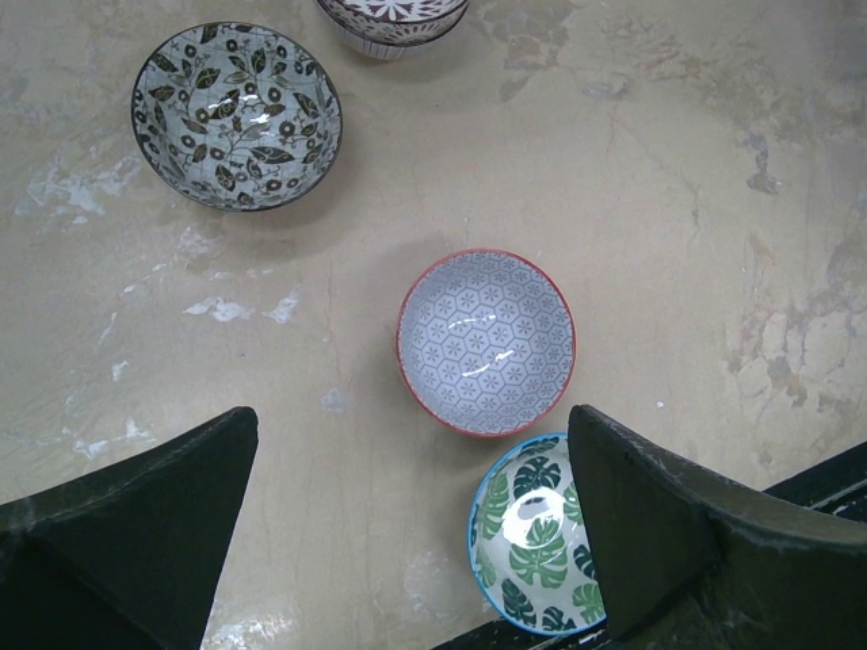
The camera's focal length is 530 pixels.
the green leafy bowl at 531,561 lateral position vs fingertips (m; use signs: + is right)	0.071
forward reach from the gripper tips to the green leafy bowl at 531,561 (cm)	4.4
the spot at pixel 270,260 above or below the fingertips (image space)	above
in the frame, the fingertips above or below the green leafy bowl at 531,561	above
